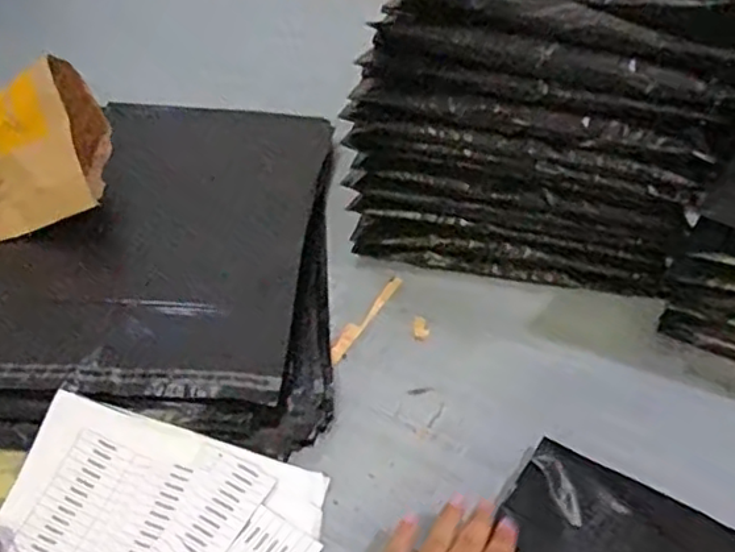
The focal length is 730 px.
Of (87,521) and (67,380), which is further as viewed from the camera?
(67,380)

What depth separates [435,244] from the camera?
70.0cm

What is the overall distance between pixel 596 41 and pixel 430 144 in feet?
0.445

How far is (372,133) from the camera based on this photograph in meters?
0.649

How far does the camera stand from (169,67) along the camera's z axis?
6.378 ft

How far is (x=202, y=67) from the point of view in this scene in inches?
77.28

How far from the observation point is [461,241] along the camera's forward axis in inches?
27.38

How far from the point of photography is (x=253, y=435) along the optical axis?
519 mm

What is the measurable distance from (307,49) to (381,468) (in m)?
1.589

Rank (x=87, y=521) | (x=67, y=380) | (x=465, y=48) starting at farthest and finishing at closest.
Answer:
(x=465, y=48)
(x=67, y=380)
(x=87, y=521)

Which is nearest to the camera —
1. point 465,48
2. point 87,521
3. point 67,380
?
point 87,521

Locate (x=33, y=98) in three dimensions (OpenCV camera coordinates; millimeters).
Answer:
(-305, -163, 649)

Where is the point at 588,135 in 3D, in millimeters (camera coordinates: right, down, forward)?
(163, -104, 616)

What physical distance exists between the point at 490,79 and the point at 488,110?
0.076ft

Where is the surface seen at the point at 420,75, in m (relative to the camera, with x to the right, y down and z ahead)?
(0.037, -0.154, 0.613)

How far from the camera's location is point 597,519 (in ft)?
1.604

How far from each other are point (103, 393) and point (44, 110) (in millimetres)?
292

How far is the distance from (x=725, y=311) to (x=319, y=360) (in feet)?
1.001

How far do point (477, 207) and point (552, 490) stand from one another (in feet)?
0.862

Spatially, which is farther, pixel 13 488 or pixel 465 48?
pixel 465 48

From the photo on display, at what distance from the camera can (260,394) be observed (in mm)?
529

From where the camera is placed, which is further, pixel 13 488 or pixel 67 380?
pixel 67 380

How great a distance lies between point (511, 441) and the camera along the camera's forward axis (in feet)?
1.811
